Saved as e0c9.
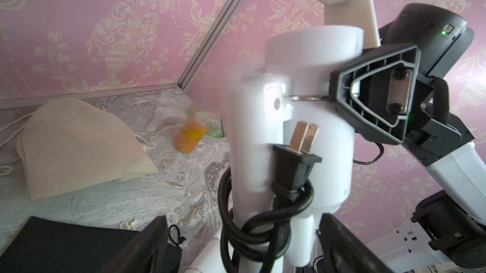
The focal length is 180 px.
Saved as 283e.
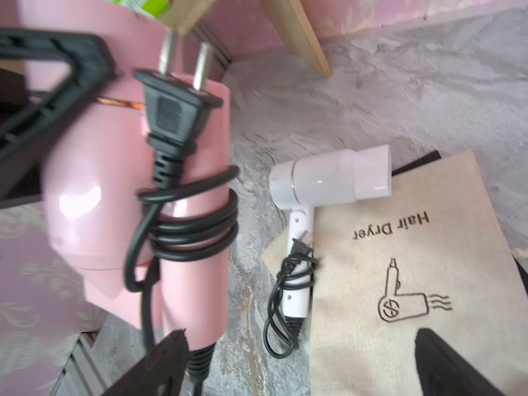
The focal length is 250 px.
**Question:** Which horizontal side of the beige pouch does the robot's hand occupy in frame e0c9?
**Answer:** Right

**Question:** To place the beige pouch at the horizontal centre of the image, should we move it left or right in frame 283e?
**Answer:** Left

